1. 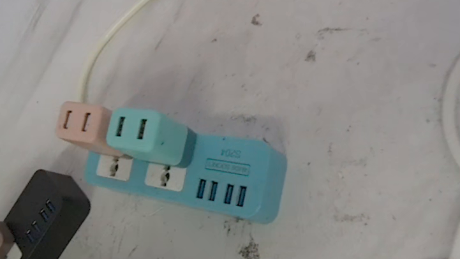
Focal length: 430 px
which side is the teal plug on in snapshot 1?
left
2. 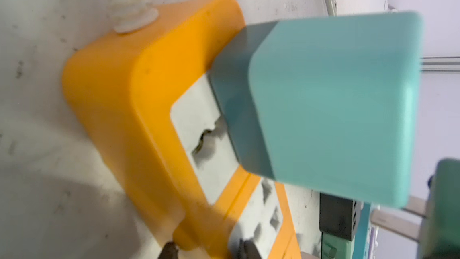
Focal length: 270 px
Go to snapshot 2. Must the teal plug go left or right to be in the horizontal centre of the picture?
left
